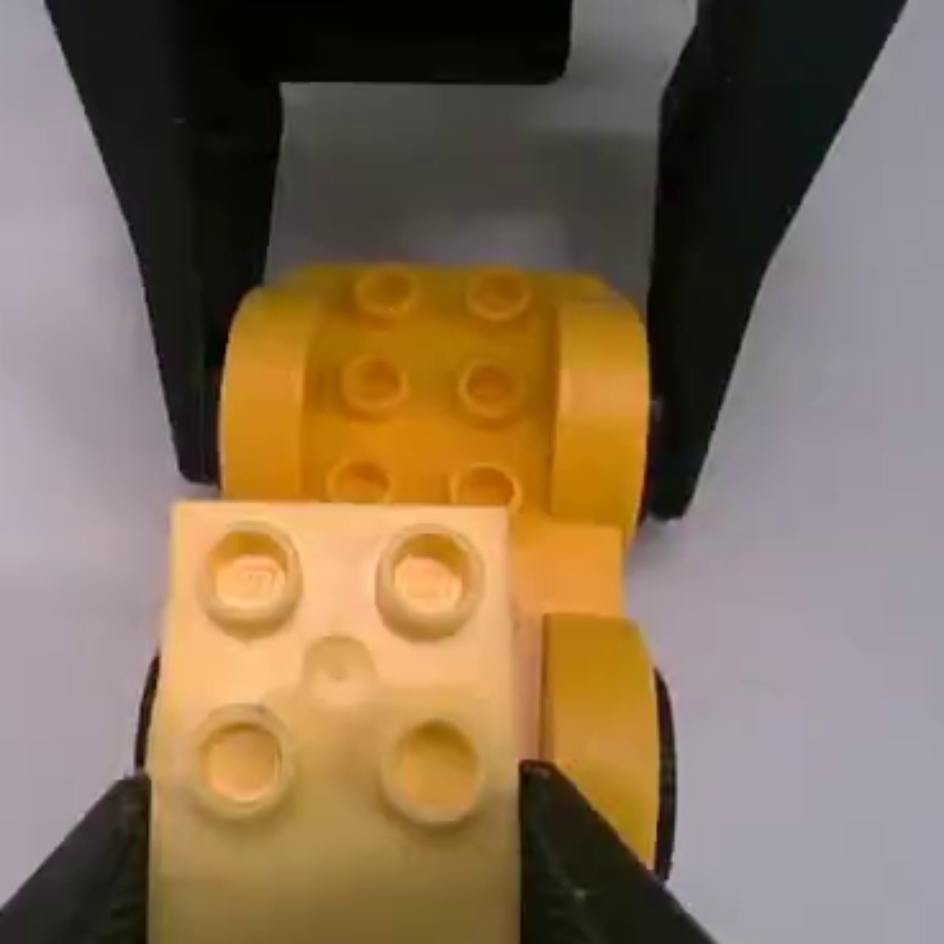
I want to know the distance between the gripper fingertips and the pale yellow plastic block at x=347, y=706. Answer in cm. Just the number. 1.4
